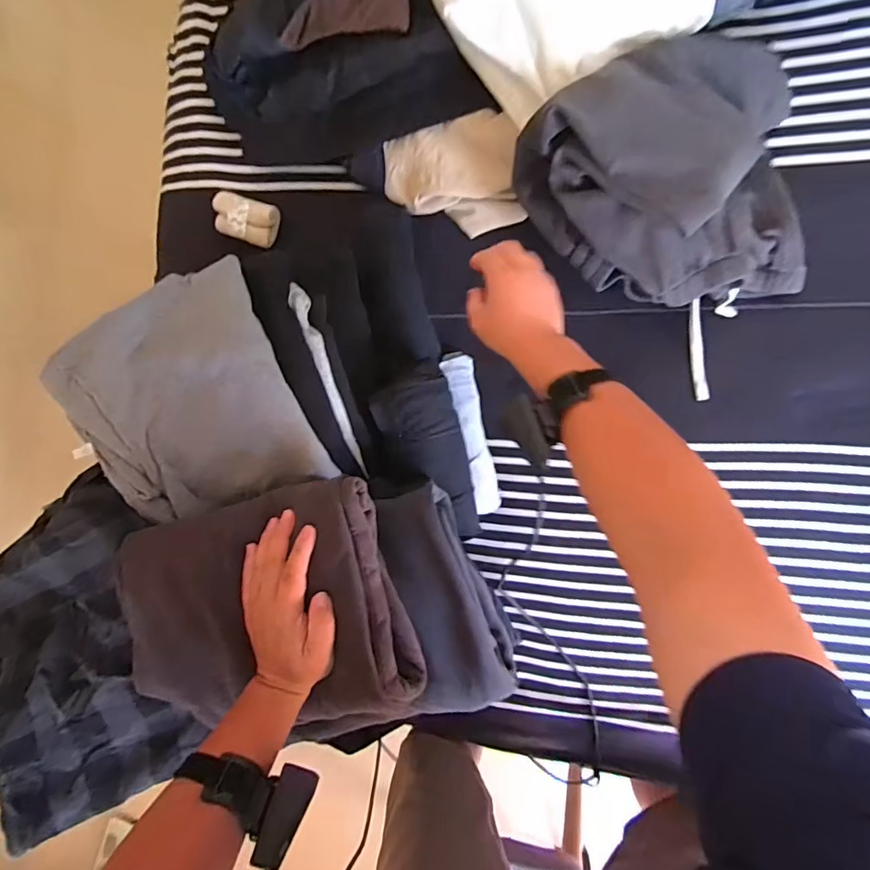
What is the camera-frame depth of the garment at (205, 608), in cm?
48.1
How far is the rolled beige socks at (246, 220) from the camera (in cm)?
70.0
